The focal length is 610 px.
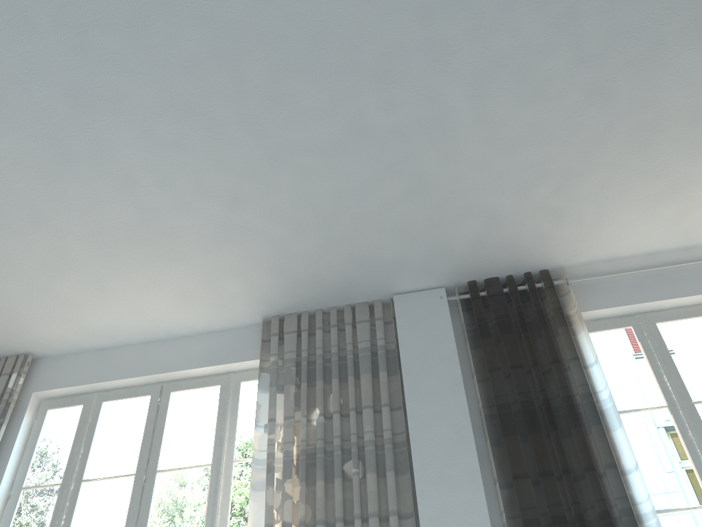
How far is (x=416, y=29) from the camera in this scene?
9.59 feet

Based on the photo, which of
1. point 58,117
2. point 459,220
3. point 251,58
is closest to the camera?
point 251,58

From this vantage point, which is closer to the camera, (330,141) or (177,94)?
(177,94)

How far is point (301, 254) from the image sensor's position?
13.3ft

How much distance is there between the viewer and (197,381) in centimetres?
448

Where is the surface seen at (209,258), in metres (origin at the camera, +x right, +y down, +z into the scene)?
(-0.94, -0.09, 4.03)

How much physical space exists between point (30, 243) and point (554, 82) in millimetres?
3278

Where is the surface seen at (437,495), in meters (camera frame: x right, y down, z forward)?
(0.48, 1.25, 3.38)

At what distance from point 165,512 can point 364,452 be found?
1336mm

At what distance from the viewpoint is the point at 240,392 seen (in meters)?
4.35

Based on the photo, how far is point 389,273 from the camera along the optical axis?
422 centimetres

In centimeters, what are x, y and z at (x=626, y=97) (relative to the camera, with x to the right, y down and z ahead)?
(148, -93, 325)

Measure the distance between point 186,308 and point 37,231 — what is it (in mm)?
1111

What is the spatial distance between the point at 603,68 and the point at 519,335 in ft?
5.73

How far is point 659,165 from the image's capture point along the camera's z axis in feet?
11.8

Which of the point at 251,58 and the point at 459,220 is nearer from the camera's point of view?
the point at 251,58

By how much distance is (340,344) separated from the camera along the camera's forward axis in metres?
4.30

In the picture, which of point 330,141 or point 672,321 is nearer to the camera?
point 330,141

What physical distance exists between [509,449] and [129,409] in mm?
2691

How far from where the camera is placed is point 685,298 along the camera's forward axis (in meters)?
4.07

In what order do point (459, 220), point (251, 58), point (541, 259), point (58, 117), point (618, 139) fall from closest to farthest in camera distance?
1. point (251, 58)
2. point (58, 117)
3. point (618, 139)
4. point (459, 220)
5. point (541, 259)

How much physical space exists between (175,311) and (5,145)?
1604 millimetres

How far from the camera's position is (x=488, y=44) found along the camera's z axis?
2997mm
